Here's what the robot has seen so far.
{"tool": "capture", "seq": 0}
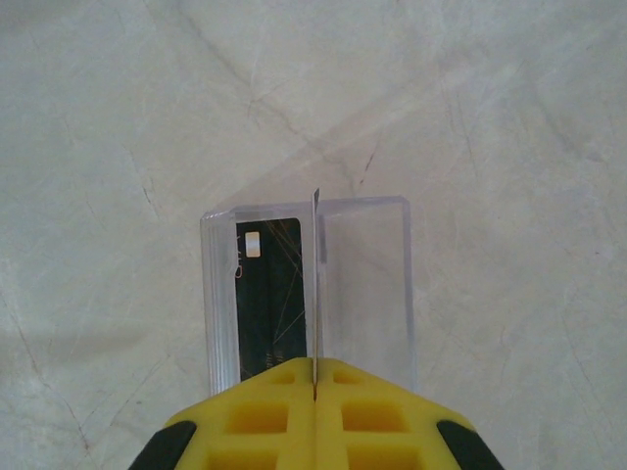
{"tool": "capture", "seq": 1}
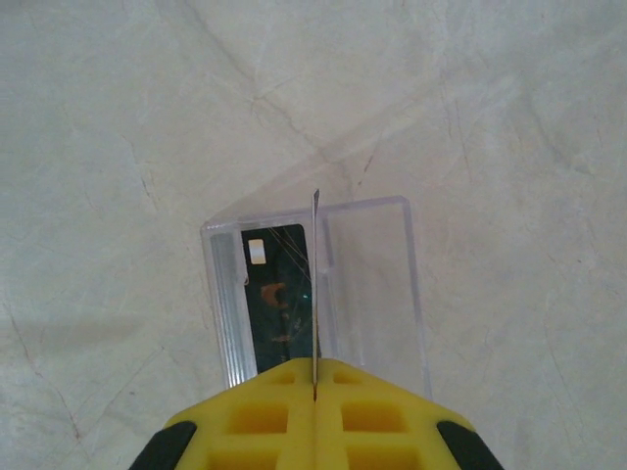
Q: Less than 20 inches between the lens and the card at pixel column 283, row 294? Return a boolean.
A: True
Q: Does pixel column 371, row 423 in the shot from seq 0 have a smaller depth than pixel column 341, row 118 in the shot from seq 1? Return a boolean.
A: True
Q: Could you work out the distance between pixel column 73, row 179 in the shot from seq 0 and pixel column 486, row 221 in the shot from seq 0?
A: About 8.5 inches
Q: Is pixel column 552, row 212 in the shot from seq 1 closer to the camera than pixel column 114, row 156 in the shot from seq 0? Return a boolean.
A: False
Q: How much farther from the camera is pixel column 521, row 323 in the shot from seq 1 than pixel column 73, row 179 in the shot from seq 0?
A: 1.6 inches
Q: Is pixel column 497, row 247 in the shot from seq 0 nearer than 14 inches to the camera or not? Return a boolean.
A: True
